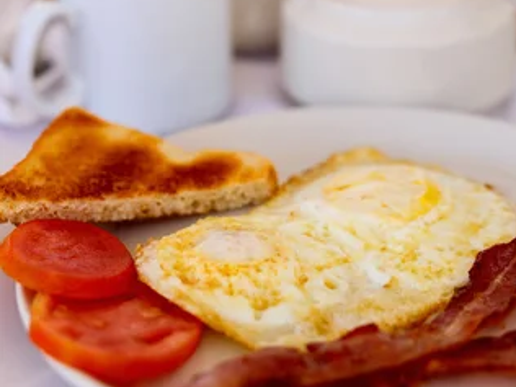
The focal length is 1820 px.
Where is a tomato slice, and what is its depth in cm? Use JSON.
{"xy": [115, 335], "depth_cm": 61.4}
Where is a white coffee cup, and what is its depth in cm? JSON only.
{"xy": [136, 28], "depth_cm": 77.9}
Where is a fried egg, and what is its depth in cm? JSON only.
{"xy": [332, 250], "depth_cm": 65.6}
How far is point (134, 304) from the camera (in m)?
0.634
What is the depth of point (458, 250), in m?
0.662
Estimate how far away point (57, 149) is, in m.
0.715
